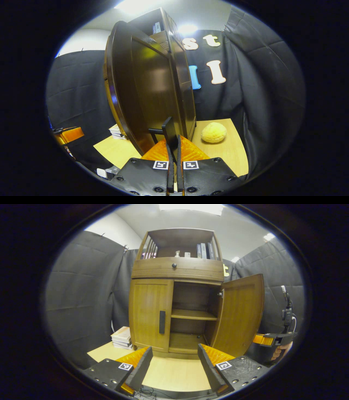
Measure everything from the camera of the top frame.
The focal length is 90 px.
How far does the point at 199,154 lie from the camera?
8.0 cm

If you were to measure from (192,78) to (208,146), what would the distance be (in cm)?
72.8

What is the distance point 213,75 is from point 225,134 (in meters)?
0.714

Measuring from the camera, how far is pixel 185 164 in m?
0.061

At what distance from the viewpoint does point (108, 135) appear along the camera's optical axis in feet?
3.573

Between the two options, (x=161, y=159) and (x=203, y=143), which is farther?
(x=203, y=143)

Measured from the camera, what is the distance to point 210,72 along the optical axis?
0.878m

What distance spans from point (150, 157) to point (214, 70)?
101.3 cm

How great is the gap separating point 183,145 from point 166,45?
1.251ft

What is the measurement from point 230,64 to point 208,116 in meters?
0.734

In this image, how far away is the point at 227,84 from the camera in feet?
2.731

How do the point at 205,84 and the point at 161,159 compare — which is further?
the point at 205,84

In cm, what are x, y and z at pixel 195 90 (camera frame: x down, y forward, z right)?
(-12.4, 96.3, 23.4)

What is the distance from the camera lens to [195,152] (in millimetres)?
84

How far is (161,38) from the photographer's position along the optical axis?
0.288 meters

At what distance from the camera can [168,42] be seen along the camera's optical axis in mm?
289

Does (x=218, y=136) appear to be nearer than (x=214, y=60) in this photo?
Yes

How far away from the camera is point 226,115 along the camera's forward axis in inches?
35.33

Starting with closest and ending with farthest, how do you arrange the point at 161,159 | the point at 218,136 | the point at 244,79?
the point at 161,159
the point at 218,136
the point at 244,79

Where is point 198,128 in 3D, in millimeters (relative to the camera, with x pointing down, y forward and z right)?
(279, 700, 202)

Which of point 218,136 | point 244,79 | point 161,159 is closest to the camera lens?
point 161,159

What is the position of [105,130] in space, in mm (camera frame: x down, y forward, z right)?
(596, 1069, -1220)

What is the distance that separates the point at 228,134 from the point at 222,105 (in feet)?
1.561
